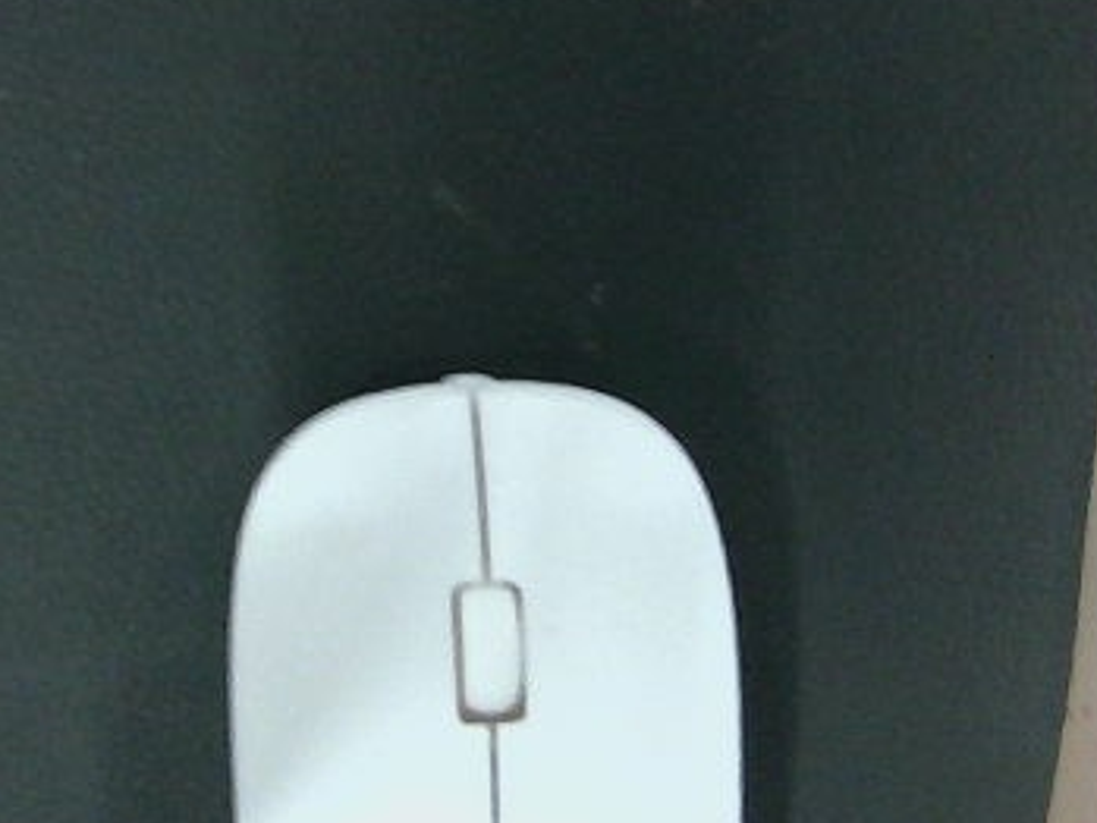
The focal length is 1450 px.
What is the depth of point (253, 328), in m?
0.170
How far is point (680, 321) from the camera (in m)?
0.173
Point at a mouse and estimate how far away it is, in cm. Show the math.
Location: (485, 617)
Opposite edges: (231, 779), (740, 779)
Size in the image = 740 - 231 = 509 px
Real size ≈ 5.8 cm
Distance from the camera = focal length × real size / size in the image = 1450 × 5.8 / 509 = 16.5 cm
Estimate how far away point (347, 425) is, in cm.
16.1
